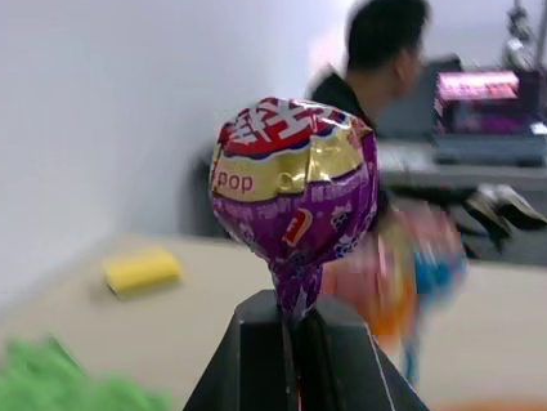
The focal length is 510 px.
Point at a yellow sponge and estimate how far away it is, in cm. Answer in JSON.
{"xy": [135, 272], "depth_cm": 69.8}
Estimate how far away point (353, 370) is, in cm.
7.1
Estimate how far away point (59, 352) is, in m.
0.556
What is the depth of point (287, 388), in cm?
6.7
